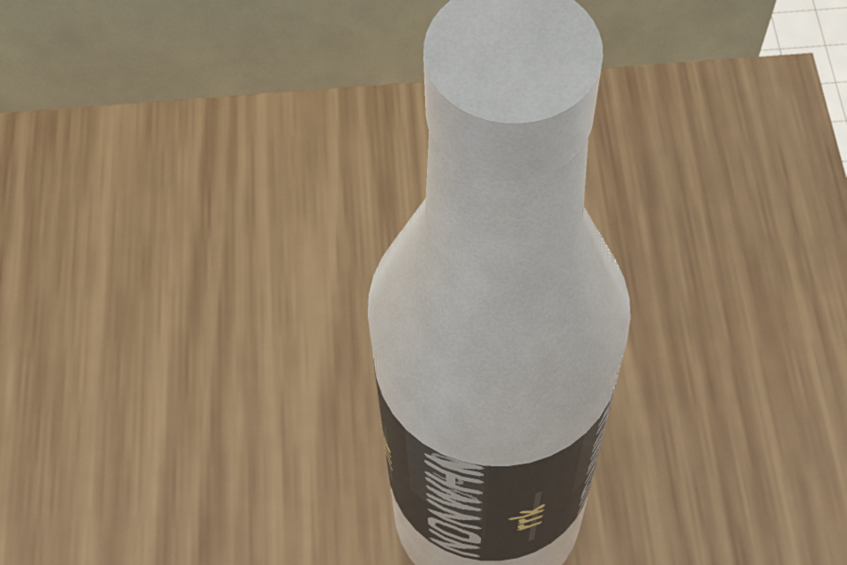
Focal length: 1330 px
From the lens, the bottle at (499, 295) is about two hundred sixty-four millimetres away.
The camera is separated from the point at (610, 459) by four hundred thirty-two millimetres.
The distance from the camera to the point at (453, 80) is two hundred twenty millimetres.
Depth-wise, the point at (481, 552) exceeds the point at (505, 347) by ninety-five millimetres.
